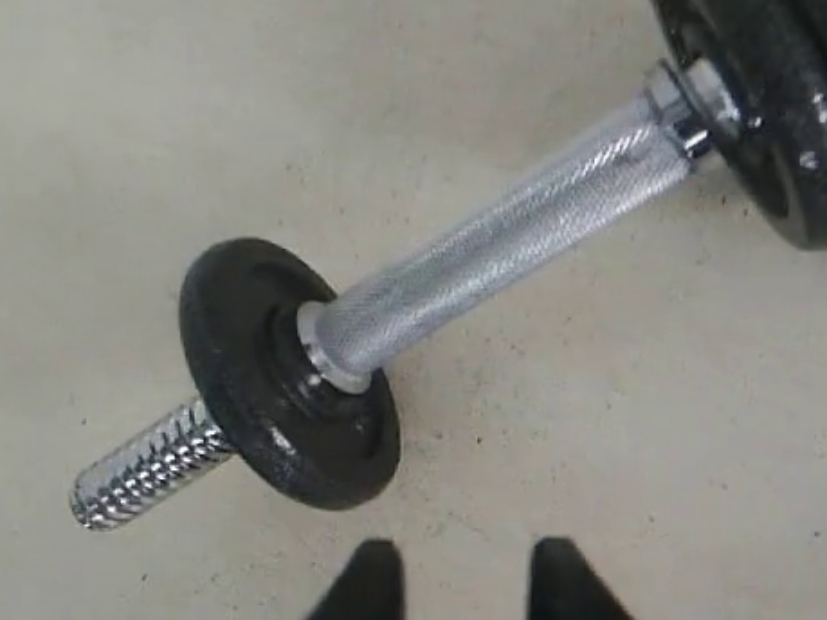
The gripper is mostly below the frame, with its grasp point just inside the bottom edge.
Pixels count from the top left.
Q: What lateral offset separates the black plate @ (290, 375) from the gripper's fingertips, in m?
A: 0.047 m left
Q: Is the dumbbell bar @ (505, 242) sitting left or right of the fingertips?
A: right
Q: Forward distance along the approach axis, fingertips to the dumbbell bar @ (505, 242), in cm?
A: 11.8 cm
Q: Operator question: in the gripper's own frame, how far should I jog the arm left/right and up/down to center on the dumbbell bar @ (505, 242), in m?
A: 0.012 m right and 0.023 m up
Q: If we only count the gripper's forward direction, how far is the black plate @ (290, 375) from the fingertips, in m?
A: 0.130 m
